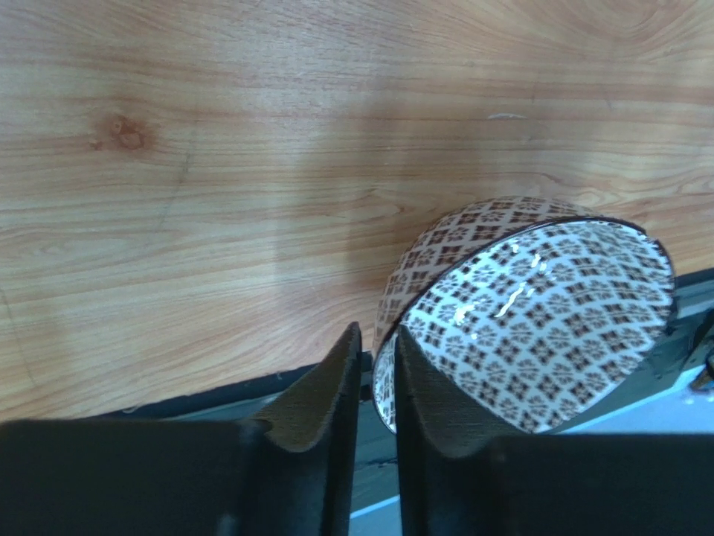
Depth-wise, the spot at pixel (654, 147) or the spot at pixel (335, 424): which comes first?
spot at pixel (335, 424)
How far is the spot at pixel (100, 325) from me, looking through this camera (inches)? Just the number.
6.8
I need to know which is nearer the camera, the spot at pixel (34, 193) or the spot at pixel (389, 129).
spot at pixel (34, 193)
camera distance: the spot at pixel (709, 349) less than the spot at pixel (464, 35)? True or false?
False.
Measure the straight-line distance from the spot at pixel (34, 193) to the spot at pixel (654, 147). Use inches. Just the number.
10.2
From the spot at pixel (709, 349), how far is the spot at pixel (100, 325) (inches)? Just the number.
19.1
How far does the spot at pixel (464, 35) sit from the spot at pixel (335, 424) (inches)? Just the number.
5.4
